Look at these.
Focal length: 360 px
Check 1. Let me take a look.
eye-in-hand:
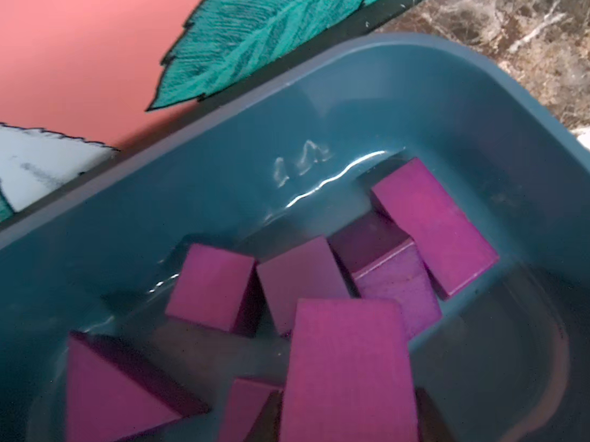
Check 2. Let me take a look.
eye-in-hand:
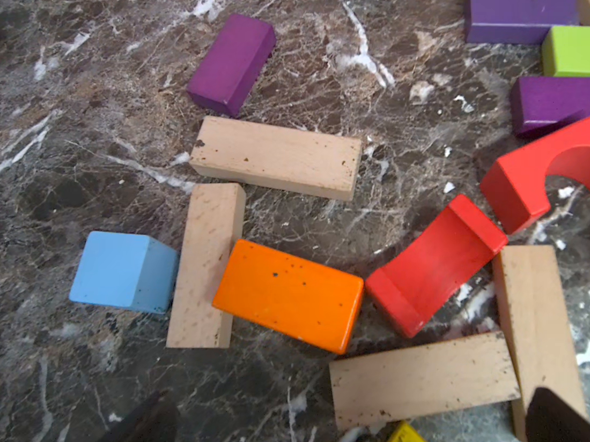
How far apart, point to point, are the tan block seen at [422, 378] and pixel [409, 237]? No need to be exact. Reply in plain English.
Going straight from the tan block seen at [422, 378] to pixel [409, 237] covers 6 cm.
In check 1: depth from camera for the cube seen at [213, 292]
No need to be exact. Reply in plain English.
The range from the camera to the cube seen at [213, 292] is 15 cm.
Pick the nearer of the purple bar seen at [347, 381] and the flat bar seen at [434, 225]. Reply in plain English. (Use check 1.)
Looking at the purple bar seen at [347, 381] and the flat bar seen at [434, 225], what sits nearer the lens is the purple bar.
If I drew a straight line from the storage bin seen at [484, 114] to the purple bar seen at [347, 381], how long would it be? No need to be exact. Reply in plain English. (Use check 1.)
The actual distance between the storage bin seen at [484, 114] and the purple bar seen at [347, 381] is close to 11 cm.
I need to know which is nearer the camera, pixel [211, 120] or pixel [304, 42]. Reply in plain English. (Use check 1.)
Of pixel [211, 120] and pixel [304, 42], nearest the camera position is pixel [211, 120].
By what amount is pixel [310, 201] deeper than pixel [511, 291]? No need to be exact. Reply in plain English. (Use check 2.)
From the viewpoint, pixel [310, 201] is farther than pixel [511, 291] by approximately 5 cm.
